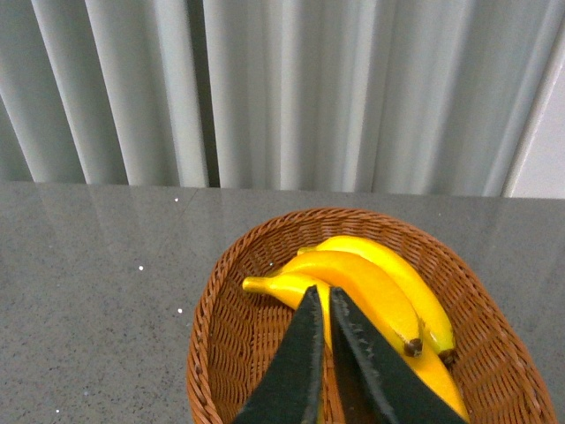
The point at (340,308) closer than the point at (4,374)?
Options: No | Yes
Yes
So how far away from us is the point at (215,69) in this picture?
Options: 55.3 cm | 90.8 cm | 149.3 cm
55.3 cm
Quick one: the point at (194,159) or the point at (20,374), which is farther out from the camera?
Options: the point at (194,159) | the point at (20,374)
the point at (194,159)
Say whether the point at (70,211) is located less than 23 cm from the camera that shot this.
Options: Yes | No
No
